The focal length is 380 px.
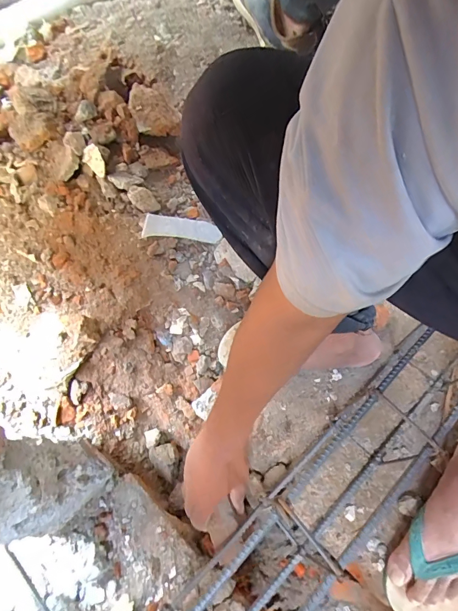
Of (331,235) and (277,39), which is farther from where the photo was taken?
(277,39)

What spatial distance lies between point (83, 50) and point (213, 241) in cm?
55.4

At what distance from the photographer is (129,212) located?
0.672 m

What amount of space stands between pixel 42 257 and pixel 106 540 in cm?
46.7

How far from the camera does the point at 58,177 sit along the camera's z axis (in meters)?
0.661

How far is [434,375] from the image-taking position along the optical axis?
0.644m

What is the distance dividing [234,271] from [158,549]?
18.18 inches

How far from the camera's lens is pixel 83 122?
661 mm

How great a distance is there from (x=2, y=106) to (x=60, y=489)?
2.398ft

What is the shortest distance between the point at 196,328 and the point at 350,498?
1.222 feet

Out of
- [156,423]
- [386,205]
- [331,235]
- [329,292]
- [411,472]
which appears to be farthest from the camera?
[156,423]

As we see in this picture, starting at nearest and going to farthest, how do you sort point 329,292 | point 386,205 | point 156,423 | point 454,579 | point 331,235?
1. point 386,205
2. point 331,235
3. point 329,292
4. point 454,579
5. point 156,423

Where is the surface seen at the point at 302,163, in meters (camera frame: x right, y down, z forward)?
(0.048, -0.094, 0.251)

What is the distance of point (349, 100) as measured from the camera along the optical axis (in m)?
0.191

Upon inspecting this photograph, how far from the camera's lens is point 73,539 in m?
0.563

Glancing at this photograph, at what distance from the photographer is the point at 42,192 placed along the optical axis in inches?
26.15

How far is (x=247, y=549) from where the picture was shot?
386mm

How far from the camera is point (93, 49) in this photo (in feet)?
2.718

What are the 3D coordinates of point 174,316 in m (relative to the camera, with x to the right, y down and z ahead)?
(-0.101, 0.021, 0.703)

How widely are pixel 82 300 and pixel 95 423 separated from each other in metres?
0.219

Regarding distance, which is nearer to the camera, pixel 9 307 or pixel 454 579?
pixel 454 579

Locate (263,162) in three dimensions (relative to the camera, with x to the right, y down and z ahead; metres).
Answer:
(0.029, -0.121, 0.323)

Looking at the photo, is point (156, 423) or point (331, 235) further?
point (156, 423)
